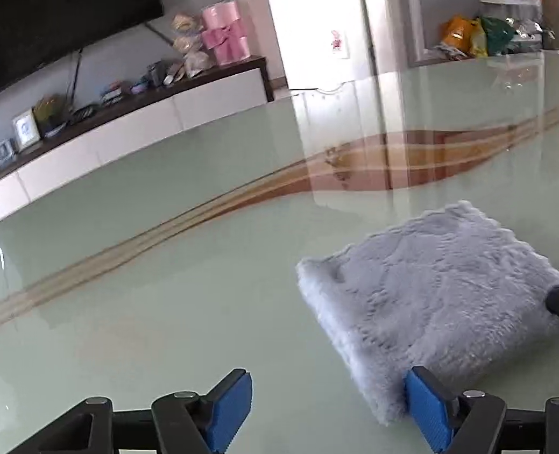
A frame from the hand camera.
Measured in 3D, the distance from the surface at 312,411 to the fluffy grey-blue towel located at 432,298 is 8.3 centimeters.
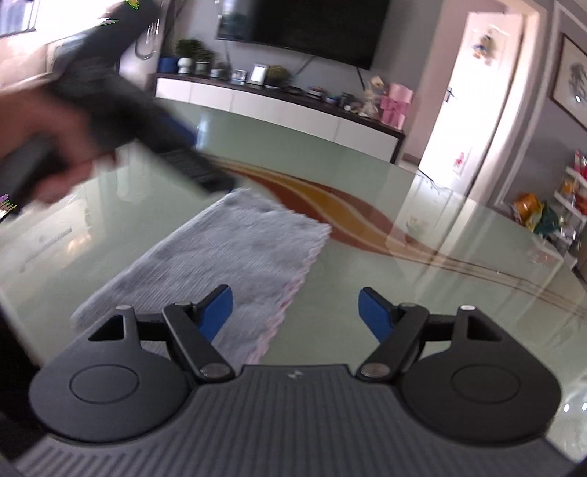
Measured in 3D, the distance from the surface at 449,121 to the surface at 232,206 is 276.2 centimeters.
